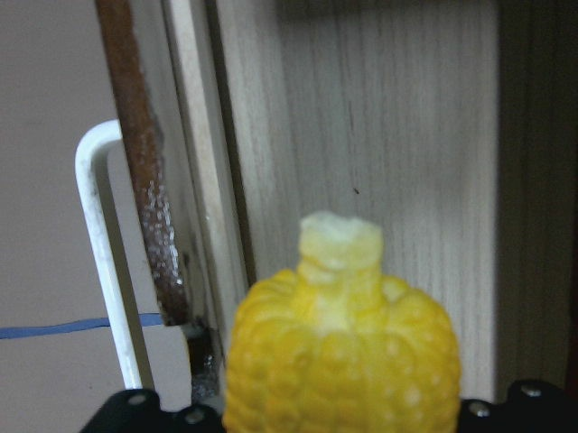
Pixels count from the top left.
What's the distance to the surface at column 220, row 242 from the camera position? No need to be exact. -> 15 centimeters.
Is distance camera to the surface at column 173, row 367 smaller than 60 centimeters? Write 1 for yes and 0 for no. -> 1
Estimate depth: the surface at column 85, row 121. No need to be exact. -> 30 centimeters.
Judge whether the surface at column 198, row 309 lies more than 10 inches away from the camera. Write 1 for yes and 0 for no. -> 0
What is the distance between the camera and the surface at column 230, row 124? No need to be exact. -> 17 centimeters.
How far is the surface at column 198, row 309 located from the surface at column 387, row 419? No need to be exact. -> 7 centimeters.
